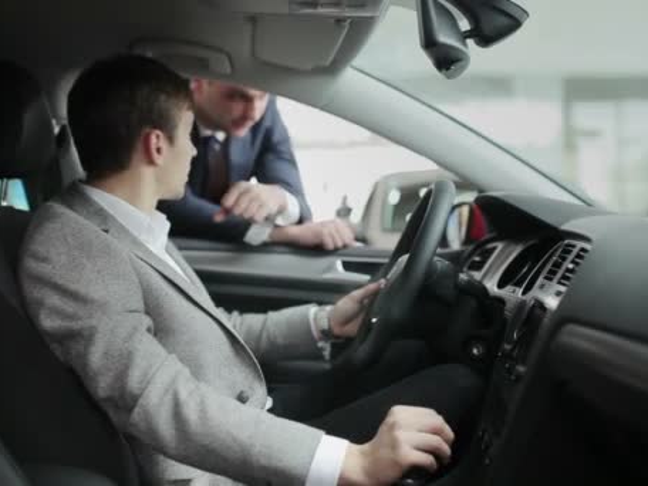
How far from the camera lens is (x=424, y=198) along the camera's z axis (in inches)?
80.3

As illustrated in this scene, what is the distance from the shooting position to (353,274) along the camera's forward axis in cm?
276

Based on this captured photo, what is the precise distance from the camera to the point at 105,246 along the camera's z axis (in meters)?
1.56

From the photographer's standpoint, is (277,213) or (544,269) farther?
(277,213)

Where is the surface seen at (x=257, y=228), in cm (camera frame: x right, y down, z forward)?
(-18, -4, 286)

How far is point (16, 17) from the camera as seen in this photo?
214 centimetres

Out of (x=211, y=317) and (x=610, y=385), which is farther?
(x=211, y=317)

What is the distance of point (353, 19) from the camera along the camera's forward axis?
2103 millimetres

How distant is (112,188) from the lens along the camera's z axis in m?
1.69

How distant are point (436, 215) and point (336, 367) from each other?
34 centimetres

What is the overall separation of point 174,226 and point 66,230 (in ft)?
4.45

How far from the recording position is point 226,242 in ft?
9.48

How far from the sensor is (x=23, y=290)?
60.8 inches

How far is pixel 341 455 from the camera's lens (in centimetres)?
140

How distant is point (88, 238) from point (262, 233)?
4.30 ft

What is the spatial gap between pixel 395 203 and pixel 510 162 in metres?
0.88

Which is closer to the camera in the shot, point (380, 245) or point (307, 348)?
point (307, 348)

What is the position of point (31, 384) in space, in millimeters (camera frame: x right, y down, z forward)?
(-420, 204, 1524)

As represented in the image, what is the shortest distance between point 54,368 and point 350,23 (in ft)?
3.21

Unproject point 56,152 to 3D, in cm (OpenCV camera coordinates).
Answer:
(-50, -17, 198)

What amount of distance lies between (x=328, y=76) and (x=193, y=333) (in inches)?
39.0

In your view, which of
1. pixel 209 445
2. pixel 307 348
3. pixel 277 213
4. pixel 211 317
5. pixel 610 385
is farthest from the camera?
pixel 277 213

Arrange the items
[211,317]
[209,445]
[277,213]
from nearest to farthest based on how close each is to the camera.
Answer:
[209,445]
[211,317]
[277,213]
